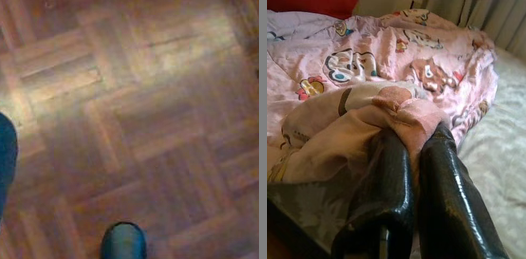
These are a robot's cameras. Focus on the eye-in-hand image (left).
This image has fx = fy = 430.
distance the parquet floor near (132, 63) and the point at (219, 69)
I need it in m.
approximately 0.144 meters
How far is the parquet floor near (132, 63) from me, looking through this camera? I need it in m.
approximately 0.687 meters
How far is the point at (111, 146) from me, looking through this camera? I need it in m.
approximately 0.666 meters
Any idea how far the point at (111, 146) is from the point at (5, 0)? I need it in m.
approximately 0.295 meters
